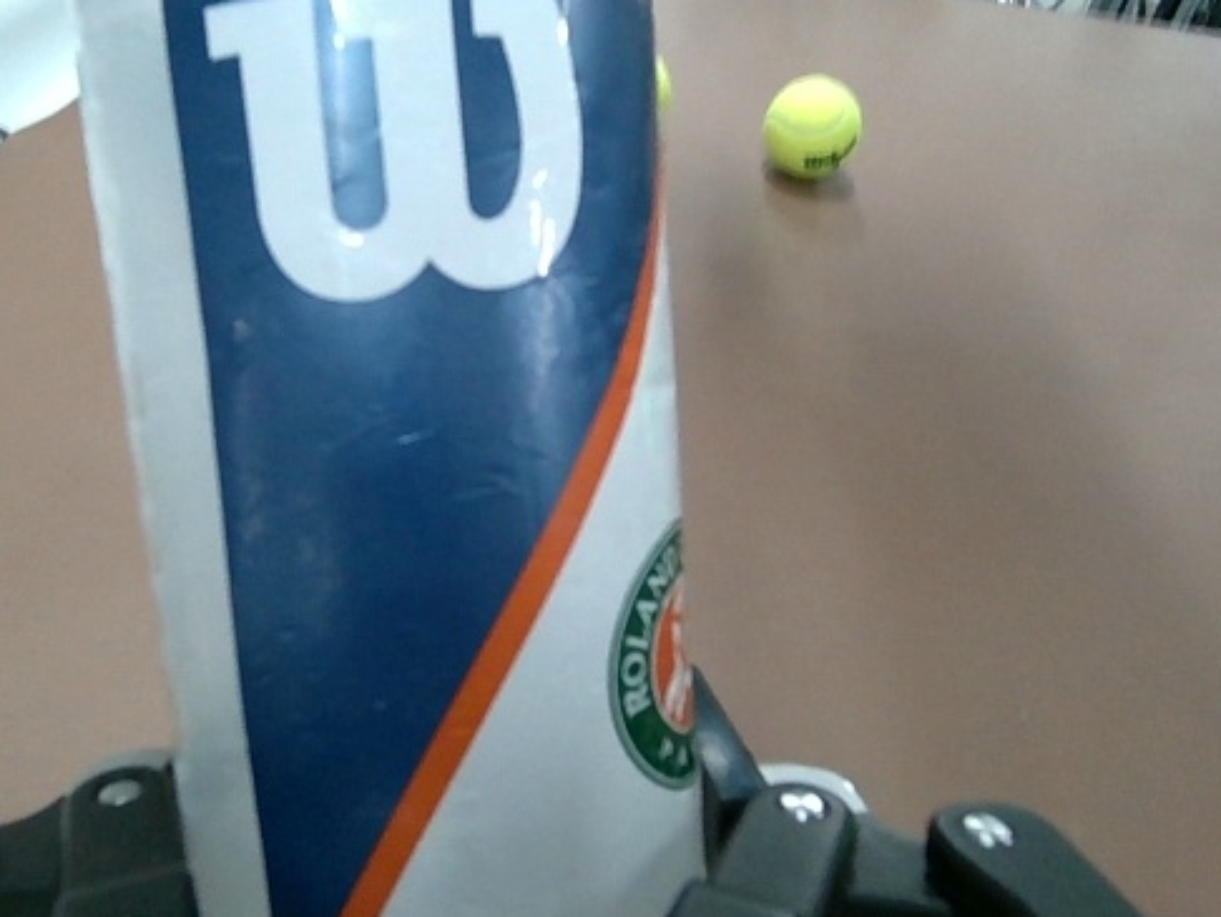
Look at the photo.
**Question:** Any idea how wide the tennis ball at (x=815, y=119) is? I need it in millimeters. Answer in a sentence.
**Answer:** From the image, the width of the tennis ball at (x=815, y=119) is estimated at 66 millimeters.

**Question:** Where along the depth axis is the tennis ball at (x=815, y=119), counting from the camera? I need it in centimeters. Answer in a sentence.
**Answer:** The camera sees the tennis ball at (x=815, y=119) at a depth of 68.0 centimeters.

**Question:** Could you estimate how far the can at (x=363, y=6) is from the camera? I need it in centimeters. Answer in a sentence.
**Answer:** The can at (x=363, y=6) has a depth from the camera of 8.8 centimeters.

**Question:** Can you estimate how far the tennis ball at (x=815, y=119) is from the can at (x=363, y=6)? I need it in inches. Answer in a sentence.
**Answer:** The can at (x=363, y=6) and the tennis ball at (x=815, y=119) are 25.3 inches apart.

